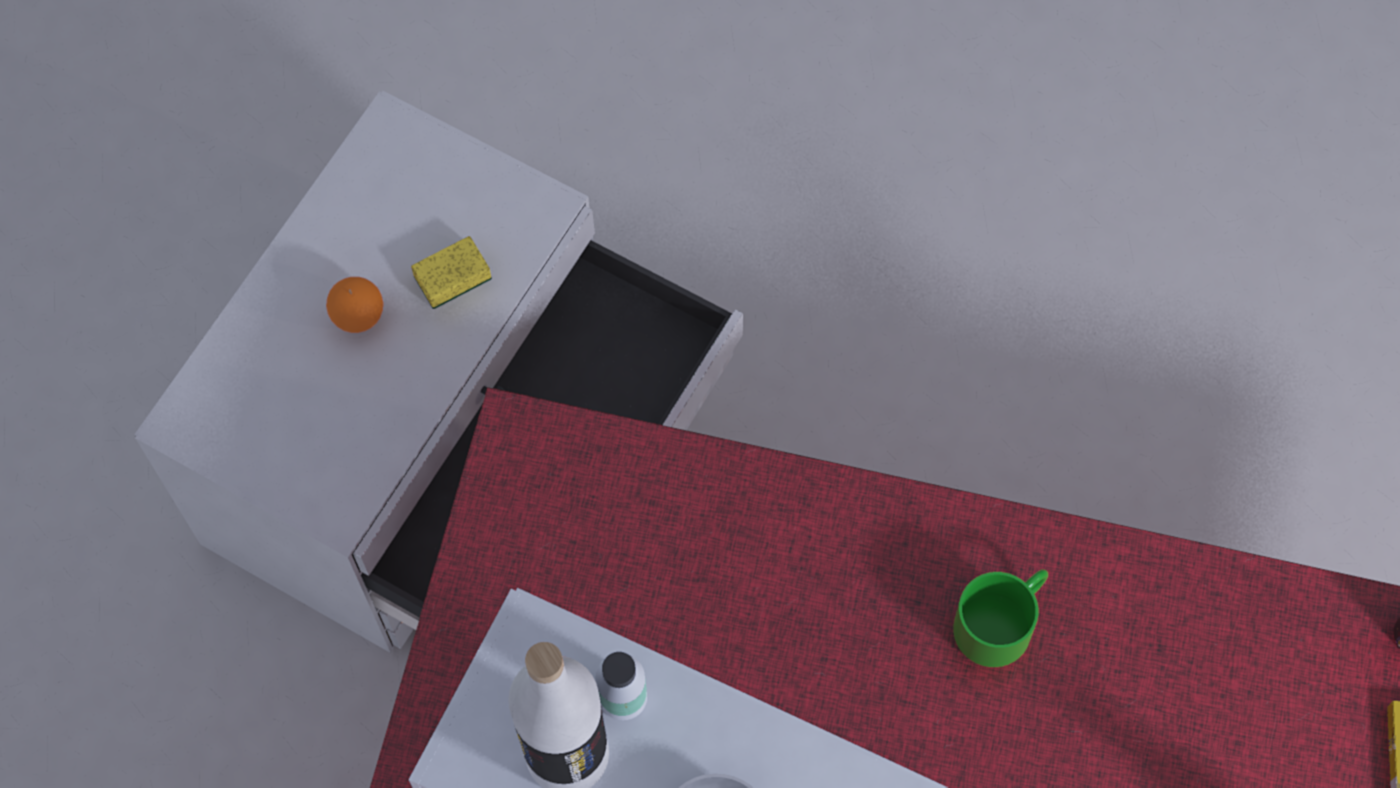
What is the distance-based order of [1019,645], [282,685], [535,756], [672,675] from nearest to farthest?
[535,756] < [672,675] < [1019,645] < [282,685]

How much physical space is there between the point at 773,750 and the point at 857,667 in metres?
0.531

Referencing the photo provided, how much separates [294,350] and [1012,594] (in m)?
0.983

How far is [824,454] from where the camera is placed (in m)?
3.494

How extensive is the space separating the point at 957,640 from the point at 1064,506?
754 millimetres

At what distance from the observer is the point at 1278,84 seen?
3717 millimetres

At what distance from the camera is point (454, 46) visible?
3760 millimetres

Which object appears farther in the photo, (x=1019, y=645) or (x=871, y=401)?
(x=871, y=401)

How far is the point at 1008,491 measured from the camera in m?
3.469

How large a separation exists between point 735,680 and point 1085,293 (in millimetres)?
1095

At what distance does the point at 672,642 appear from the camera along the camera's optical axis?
2765 mm

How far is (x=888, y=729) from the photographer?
2.724 metres

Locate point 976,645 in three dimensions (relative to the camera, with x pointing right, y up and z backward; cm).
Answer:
(30.5, -27.7, -269.9)

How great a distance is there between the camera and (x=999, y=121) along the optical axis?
3698 mm

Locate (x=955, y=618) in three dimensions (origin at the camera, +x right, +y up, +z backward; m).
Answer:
(0.286, -0.252, -2.745)

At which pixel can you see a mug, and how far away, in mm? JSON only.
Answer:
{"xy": [997, 617], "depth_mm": 2768}

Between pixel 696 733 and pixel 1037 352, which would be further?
pixel 1037 352

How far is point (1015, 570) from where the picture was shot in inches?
109.97
